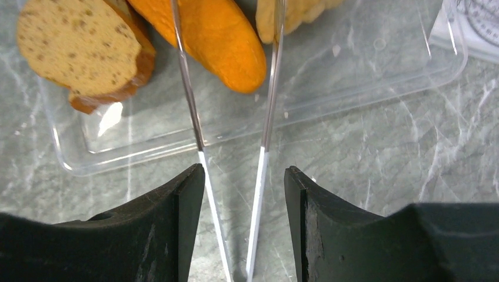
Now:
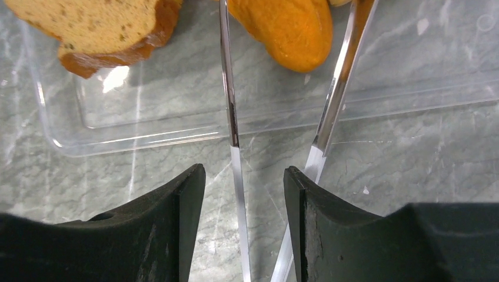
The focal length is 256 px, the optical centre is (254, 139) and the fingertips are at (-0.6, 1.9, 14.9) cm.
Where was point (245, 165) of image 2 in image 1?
[216, 169]
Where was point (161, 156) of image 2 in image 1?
[150, 169]
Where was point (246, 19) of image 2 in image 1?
[202, 60]
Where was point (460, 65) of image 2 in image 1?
[368, 75]
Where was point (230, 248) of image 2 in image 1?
[212, 239]
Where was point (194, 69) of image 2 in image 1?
[171, 99]
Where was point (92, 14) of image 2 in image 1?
[91, 68]
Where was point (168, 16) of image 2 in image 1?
[146, 64]
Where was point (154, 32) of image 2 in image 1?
[136, 76]
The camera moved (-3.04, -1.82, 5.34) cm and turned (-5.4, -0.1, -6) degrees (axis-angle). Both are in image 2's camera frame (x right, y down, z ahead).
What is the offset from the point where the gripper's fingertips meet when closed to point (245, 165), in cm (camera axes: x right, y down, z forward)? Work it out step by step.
Same point in image 1: (216, 169)
Lens distortion: small
With the camera's turn undone = (216, 169) rotated by (5.4, 0.1, 6) degrees = (215, 141)
Parallax in x = 215 - 245 = -30 px
Pixels from centre = 215 - 254 = -39 px
Depth = (focal length * move right - pixels from centre * move ahead) / parallax = (256 * (-3.04) - (-39) * 5.34) / (-30) = (-778.24 - (-208.26)) / (-30) = -569.98 / (-30) = 19.0 cm
Right of the camera = (x - centre x) * depth / focal length = (245 - 254) * 19.0 / 256 = -0.7 cm
Down from the camera = (y - centre y) * depth / focal length = (165 - 139) * 19.0 / 256 = 1.9 cm
Offset = (right, down, depth) - fingertips = (-0.7, 1.9, 19.0) - (-0.6, 1.9, 14.9) = (-0.1, 0.0, 4.1) cm
Between the fingers? no
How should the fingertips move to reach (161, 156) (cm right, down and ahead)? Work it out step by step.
Same point in image 1: (150, 169)
Lens distortion: small
With the camera's turn undone = (150, 169) rotated by (5.4, 0.1, 6) degrees = (150, 134)
Parallax in y = 134 - 156 = -22 px
Pixels from centre = 134 - 139 = -5 px
Depth = (focal length * move down - pixels from centre * move ahead) / parallax = (256 * (-1.82) - (-5) * 5.34) / (-22) = (-465.92 - (-26.7)) / (-22) = -439.22 / (-22) = 20.0 cm
Right of the camera = (x - centre x) * depth / focal length = (161 - 254) * 20.0 / 256 = -7.3 cm
Down from the camera = (y - centre y) * depth / focal length = (156 - 139) * 20.0 / 256 = 1.3 cm
Offset = (right, down, depth) - fingertips = (-7.3, 1.3, 20.0) - (-0.6, 1.9, 14.9) = (-6.7, -0.6, 5.1) cm
Between the fingers? no
